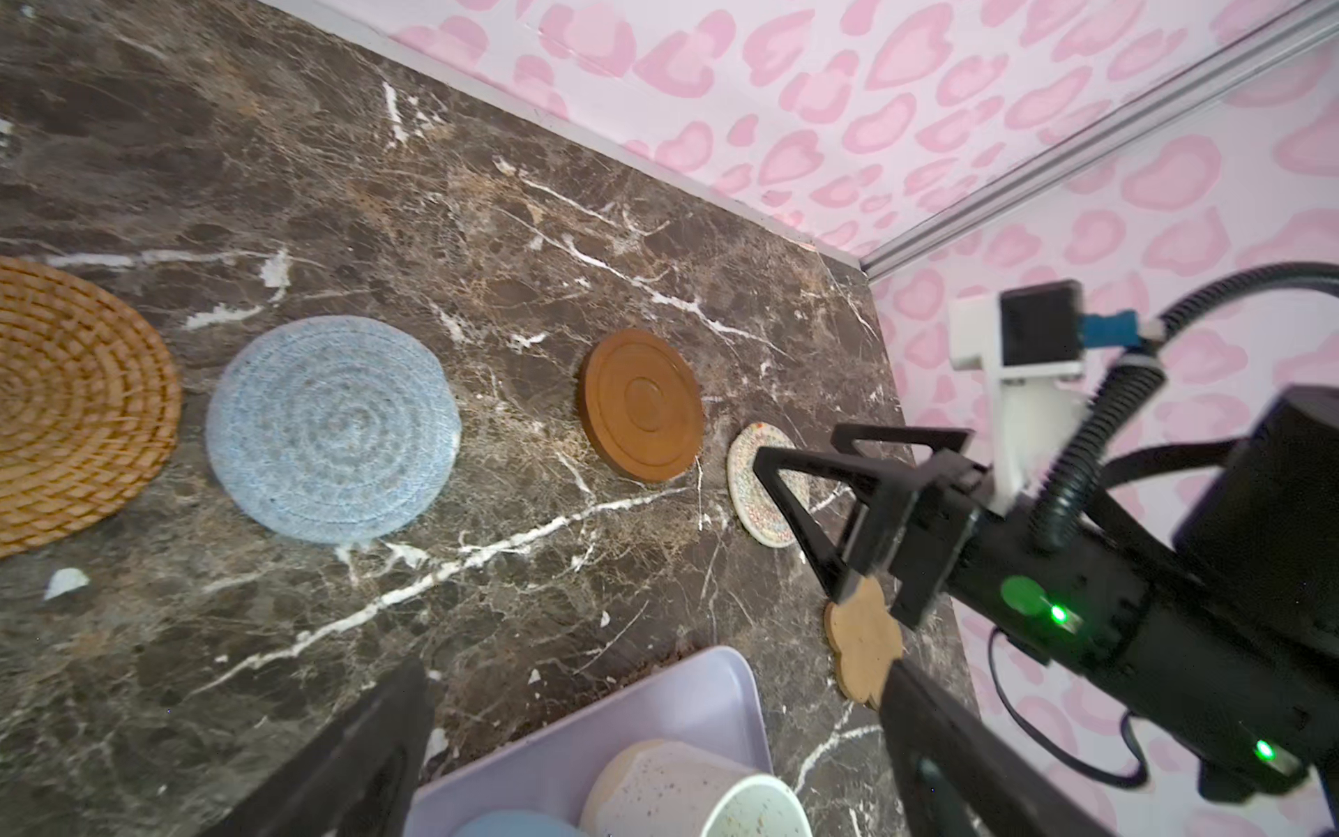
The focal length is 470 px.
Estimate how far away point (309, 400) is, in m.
0.225
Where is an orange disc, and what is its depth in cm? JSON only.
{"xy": [639, 402], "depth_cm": 34.7}
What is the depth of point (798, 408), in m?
0.490
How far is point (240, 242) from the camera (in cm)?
22.8
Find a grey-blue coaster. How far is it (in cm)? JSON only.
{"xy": [332, 425], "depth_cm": 22.7}
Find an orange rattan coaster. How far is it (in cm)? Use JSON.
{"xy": [100, 413], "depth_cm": 18.1}
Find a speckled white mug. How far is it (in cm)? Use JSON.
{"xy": [667, 789], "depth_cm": 21.9}
